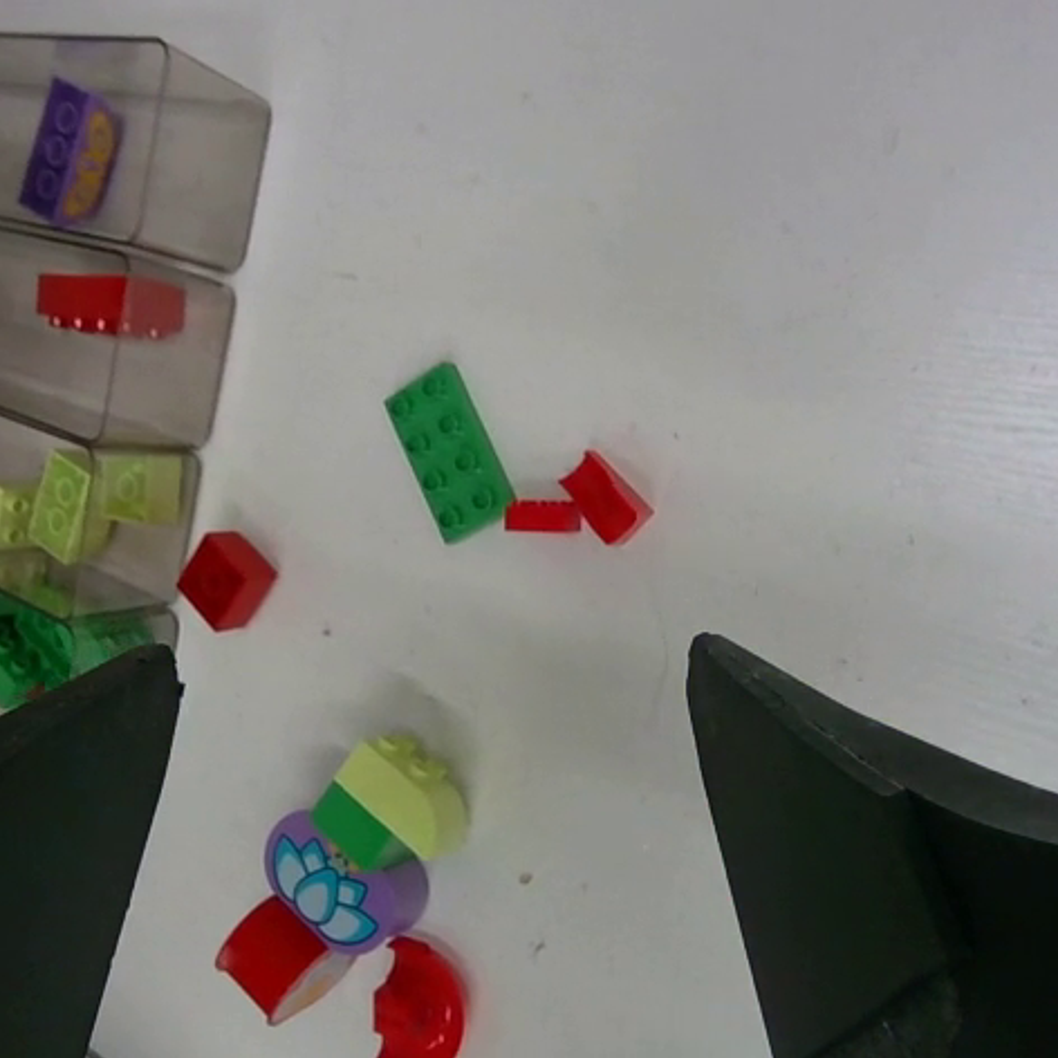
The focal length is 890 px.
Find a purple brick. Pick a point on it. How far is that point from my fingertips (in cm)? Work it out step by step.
Where the fingertips would meet: at (430, 659), depth ≈ 14.9 cm
Purple brick: at (77, 144), depth ≈ 40.9 cm
Ahead = object depth - fingertip depth = 40.9 - 14.9 = 26.0 cm
Right of the fingertips ≈ -17.4 cm
Down from the fingertips ≈ -20.6 cm
Distance = √(ahead² + right² + down²) = √(26.0² + (-17.4)² + (-20.6)²) = 37.5 cm
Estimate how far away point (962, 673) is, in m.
0.266
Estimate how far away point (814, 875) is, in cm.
9.6
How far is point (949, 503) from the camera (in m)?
0.265
